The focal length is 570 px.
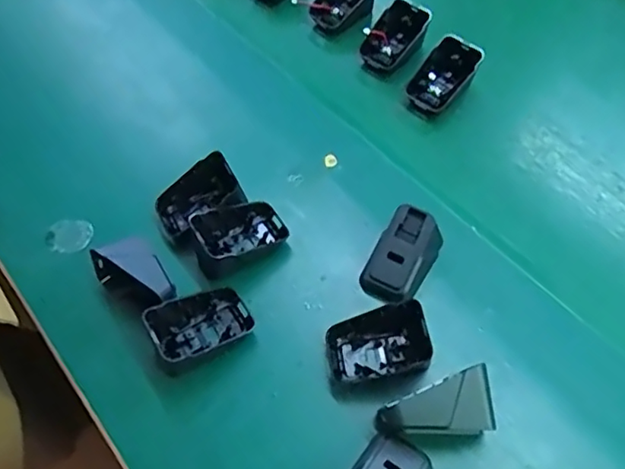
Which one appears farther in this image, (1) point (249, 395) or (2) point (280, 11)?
(2) point (280, 11)

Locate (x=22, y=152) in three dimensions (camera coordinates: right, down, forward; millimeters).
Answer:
(-291, -82, 568)

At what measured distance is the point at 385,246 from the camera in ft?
1.335

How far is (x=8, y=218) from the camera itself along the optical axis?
21.41 inches

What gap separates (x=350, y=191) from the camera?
1.534 ft

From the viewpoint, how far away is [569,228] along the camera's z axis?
0.450 m

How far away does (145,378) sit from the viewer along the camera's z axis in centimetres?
39.2

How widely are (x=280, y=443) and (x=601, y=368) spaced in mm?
223

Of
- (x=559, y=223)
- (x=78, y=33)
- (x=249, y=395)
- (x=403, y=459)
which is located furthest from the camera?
(x=78, y=33)

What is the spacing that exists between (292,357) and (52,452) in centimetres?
42.5

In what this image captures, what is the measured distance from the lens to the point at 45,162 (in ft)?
1.832

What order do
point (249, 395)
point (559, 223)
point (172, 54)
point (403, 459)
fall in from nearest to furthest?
point (403, 459), point (249, 395), point (559, 223), point (172, 54)

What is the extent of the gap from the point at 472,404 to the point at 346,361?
91mm

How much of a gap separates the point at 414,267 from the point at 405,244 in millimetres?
18

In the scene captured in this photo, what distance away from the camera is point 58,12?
2.121 ft

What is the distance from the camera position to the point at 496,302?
0.408 metres

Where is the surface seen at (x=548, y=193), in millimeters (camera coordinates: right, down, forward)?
(195, -34, 468)

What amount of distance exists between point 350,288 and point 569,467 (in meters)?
0.183

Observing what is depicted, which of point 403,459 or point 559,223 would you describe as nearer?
point 403,459

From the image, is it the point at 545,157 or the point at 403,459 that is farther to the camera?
the point at 545,157

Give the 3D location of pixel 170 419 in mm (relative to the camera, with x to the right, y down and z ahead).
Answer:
(-96, 125, 383)

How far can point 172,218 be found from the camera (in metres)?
0.454

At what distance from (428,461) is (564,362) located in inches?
4.81
